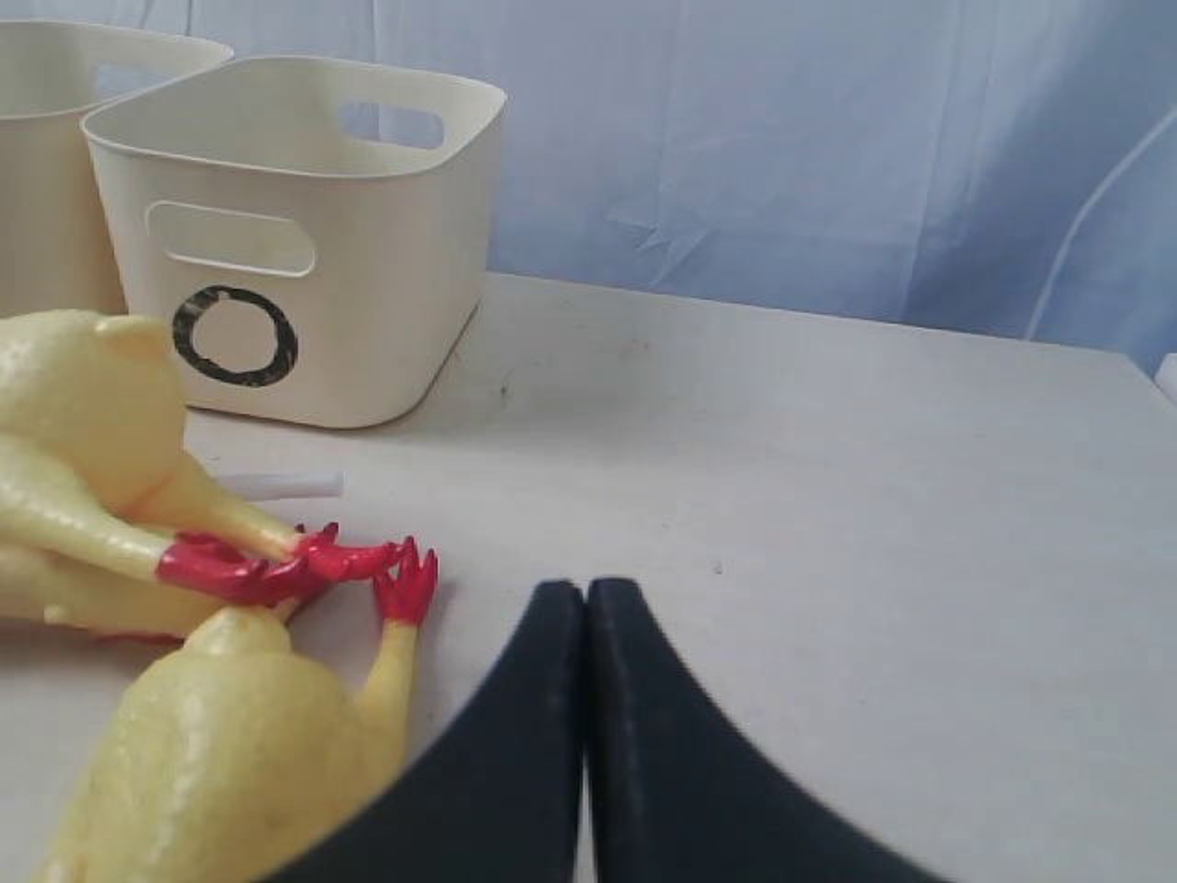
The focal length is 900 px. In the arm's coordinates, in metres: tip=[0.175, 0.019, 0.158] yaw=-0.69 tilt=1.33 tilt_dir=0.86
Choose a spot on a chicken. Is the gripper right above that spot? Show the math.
Chicken: pixel (239, 753)
Spot straight below the gripper: below the picture
Offset right in the picture ≈ -0.074 m
Offset up in the picture ≈ 0.060 m
Picture right, in the arm's axes = (cos(yaw), sin(yaw)) = (cos(-0.69), sin(-0.69)) = (0.771, -0.637)
Picture up, in the arm's axes = (-sin(yaw), cos(yaw)) = (0.637, 0.771)
Move = offset right × picture right + offset up × picture up = -0.074 × (0.771, -0.637) + 0.060 × (0.637, 0.771) = (-0.019, 0.093) m
New position = tip + move = (0.175, 0.019) + (-0.019, 0.093) = (0.156, 0.112) m
Length of the move = √((-0.019)² + 0.093²) = 0.095 m
Lined up (within 0.02 m)? 0.095 ≥ 0.02, so no
